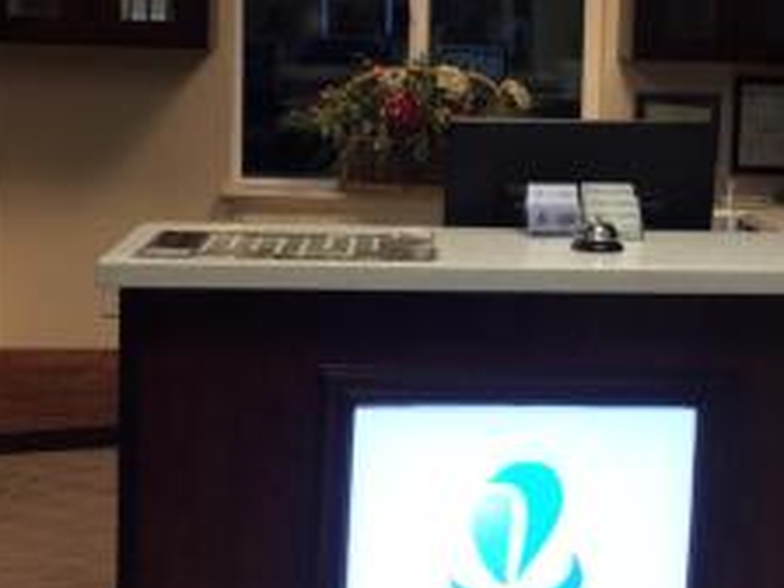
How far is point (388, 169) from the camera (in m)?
4.453
